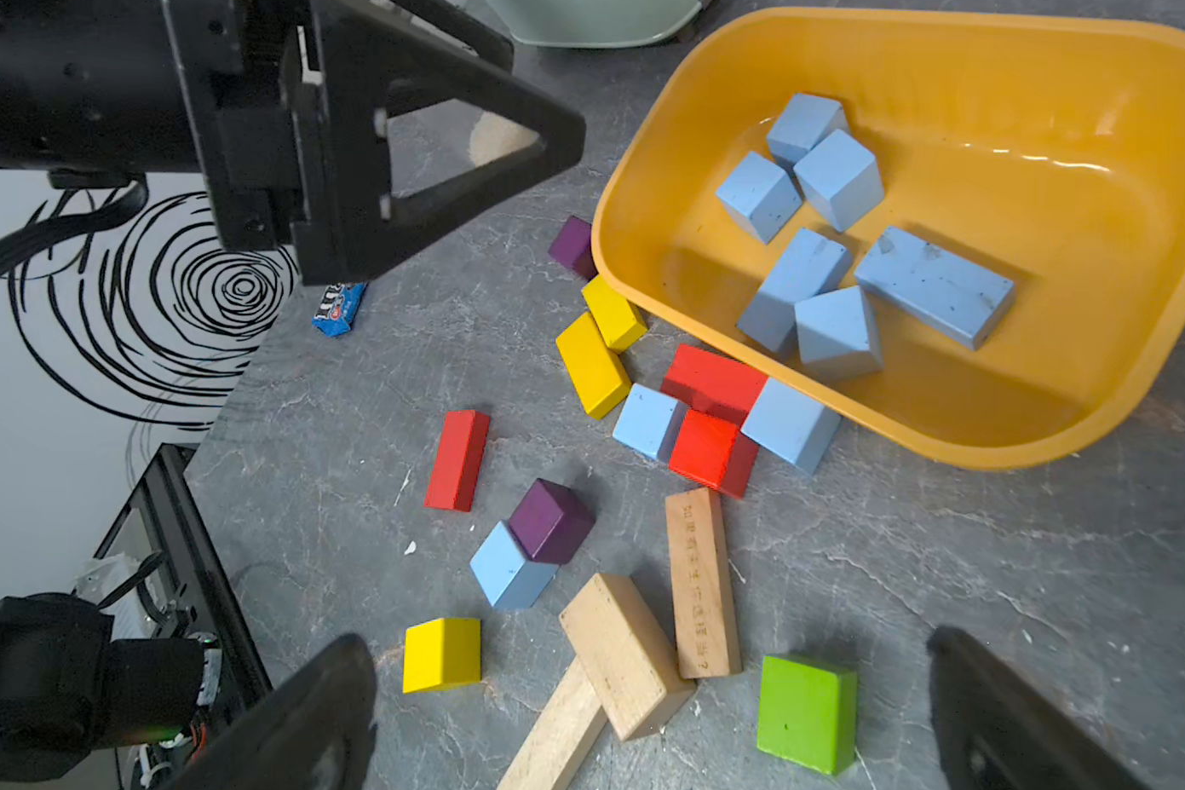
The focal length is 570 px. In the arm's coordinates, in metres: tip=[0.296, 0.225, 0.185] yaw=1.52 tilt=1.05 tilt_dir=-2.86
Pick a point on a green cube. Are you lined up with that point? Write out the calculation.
Green cube: at (811, 694)
Going straight down, the gripper lands at: (867, 662)
Error right in the image ≈ -0.016 m
Error up in the image ≈ -0.010 m
Image right, in the arm's axes = (cos(yaw), sin(yaw)) = (cos(1.52), sin(1.52)) = (0.051, 0.999)
Image up, in the arm's axes = (-sin(yaw), cos(yaw)) = (-0.999, 0.051)
Move = error right · image right + error up · image up = -0.016 · (0.051, 0.999) + (-0.010) · (-0.999, 0.051) = (0.009, -0.016) m
New position = tip + move = (0.296, 0.225) + (0.009, -0.016) = (0.305, 0.209) m
Distance to move = √(0.009² + (-0.016)²) = 0.018 m
Lined up (within 0.02 m)? 0.018 < 0.02, so yes
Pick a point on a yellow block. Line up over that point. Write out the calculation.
Yellow block: at (441, 645)
Going straight down, the gripper lands at: (867, 662)
Error right in the image ≈ -0.213 m
Error up in the image ≈ 0.007 m
Image right, in the arm's axes = (cos(yaw), sin(yaw)) = (cos(1.52), sin(1.52)) = (0.051, 0.999)
Image up, in the arm's axes = (-sin(yaw), cos(yaw)) = (-0.999, 0.051)
Move = error right · image right + error up · image up = -0.213 · (0.051, 0.999) + 0.007 · (-0.999, 0.051) = (-0.018, -0.212) m
New position = tip + move = (0.296, 0.225) + (-0.018, -0.212) = (0.278, 0.013) m
Distance to move = √((-0.018)² + (-0.212)²) = 0.213 m
Already lined up (within 0.02 m)? 0.213 ≥ 0.02, so no
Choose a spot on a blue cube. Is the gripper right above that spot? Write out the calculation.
Blue cube: at (918, 276)
Going straight down, the gripper lands at: (867, 662)
Error right in the image ≈ 0.052 m
Error up in the image ≈ 0.143 m
Image right, in the arm's axes = (cos(yaw), sin(yaw)) = (cos(1.52), sin(1.52)) = (0.051, 0.999)
Image up, in the arm's axes = (-sin(yaw), cos(yaw)) = (-0.999, 0.051)
Move = error right · image right + error up · image up = 0.052 · (0.051, 0.999) + 0.143 · (-0.999, 0.051) = (-0.140, 0.059) m
New position = tip + move = (0.296, 0.225) + (-0.140, 0.059) = (0.156, 0.284) m
Distance to move = √((-0.140)² + 0.059²) = 0.152 m
Lined up (within 0.02 m)? 0.152 ≥ 0.02, so no
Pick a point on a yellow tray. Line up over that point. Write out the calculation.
Yellow tray: at (1067, 141)
Going straight down, the gripper lands at: (867, 662)
Error right in the image ≈ 0.122 m
Error up in the image ≈ 0.188 m
Image right, in the arm's axes = (cos(yaw), sin(yaw)) = (cos(1.52), sin(1.52)) = (0.051, 0.999)
Image up, in the arm's axes = (-sin(yaw), cos(yaw)) = (-0.999, 0.051)
Move = error right · image right + error up · image up = 0.122 · (0.051, 0.999) + 0.188 · (-0.999, 0.051) = (-0.182, 0.131) m
New position = tip + move = (0.296, 0.225) + (-0.182, 0.131) = (0.114, 0.356) m
Distance to move = √((-0.182)² + 0.131²) = 0.224 m
Already lined up (within 0.02 m)? 0.224 ≥ 0.02, so no
